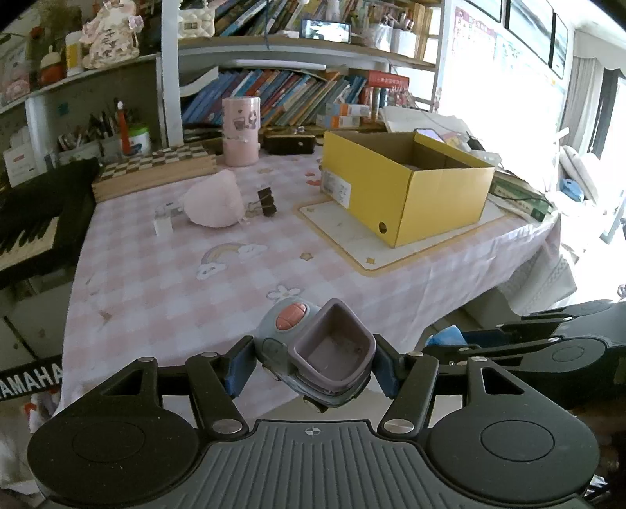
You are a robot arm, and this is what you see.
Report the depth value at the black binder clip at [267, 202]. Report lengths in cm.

44.4 centimetres

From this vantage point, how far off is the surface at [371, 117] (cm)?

91.8 centimetres

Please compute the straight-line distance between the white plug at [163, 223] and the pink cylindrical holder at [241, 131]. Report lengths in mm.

309 millimetres

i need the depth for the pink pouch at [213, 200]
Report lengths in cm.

37.7 centimetres

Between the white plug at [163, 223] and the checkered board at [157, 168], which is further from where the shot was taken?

the checkered board

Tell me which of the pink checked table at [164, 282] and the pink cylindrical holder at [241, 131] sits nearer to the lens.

the pink checked table

